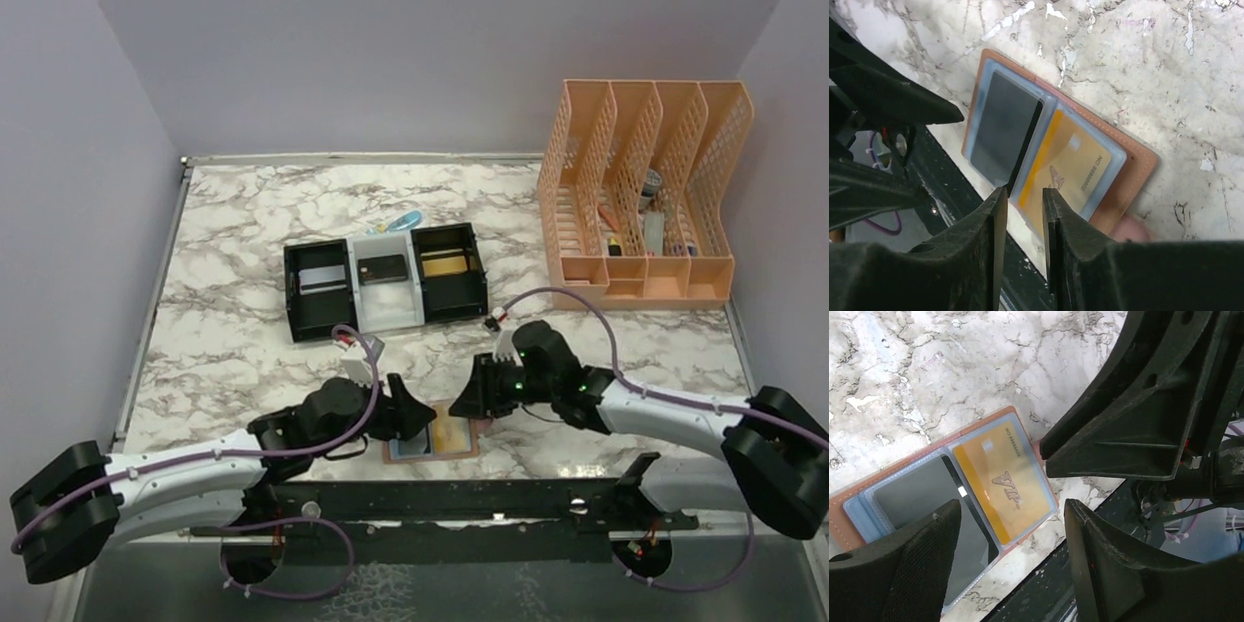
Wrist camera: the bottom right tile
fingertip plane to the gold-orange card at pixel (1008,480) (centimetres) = 5.6
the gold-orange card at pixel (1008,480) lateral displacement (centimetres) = left 0.7
